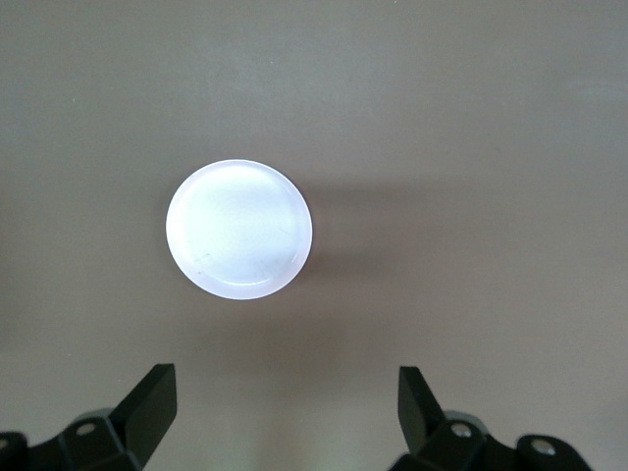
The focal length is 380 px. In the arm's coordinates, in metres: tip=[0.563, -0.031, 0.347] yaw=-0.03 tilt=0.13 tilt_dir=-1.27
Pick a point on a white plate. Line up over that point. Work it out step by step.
White plate: pixel (240, 229)
Spot straight below the gripper: (294, 220)
Error right in the picture: about -0.071 m
Error up in the picture: about -0.011 m
Picture right, in the arm's axes = (cos(yaw), sin(yaw)) = (cos(-0.03), sin(-0.03)) = (1.000, -0.030)
Picture up, in the arm's axes = (-sin(yaw), cos(yaw)) = (0.030, 1.000)
Move = error right * picture right + error up * picture up = -0.071 * (1.000, -0.030) + (-0.011) * (0.030, 1.000) = (-0.071, -0.009) m
Target = tip + move = (0.563, -0.031) + (-0.071, -0.009) = (0.492, -0.040) m
Distance to move = sqrt((-0.071)^2 + (-0.009)^2) = 0.072 m
Already lined up (within 0.02 m)? 0.072 >= 0.02, so no
